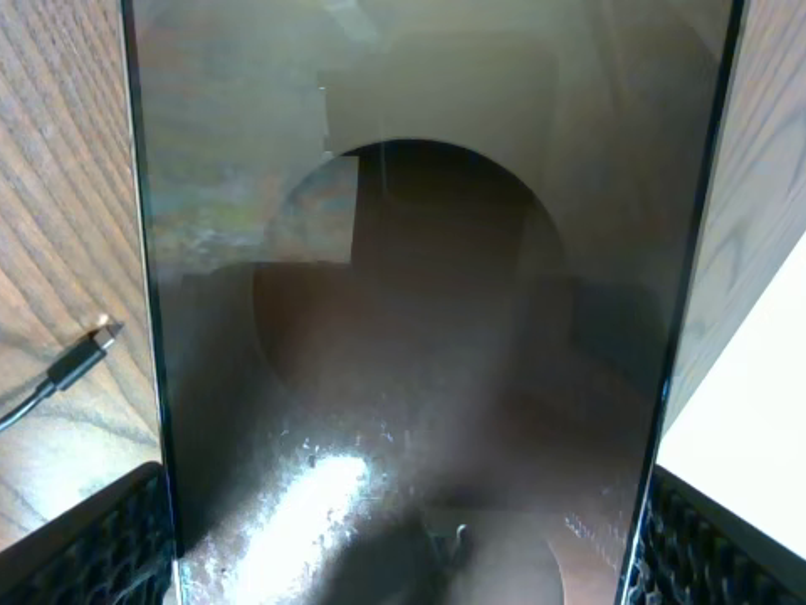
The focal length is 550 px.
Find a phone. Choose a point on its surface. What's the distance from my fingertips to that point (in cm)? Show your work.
Where the fingertips would meet: at (396, 495), depth ≈ 9.5 cm
Phone: at (425, 160), depth ≈ 7.4 cm
Ahead = object depth - fingertip depth = 7.4 - 9.5 = -2.1 cm
Right of the fingertips ≈ 0.4 cm
Down from the fingertips ≈ -5.3 cm
Straight-line distance = sqrt(ahead^2 + right^2 + down^2) = sqrt((-2.1)^2 + 0.4^2 + (-5.3)^2) = 5.7 cm
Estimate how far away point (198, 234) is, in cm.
7.7
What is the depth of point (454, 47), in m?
0.069
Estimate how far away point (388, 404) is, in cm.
8.4
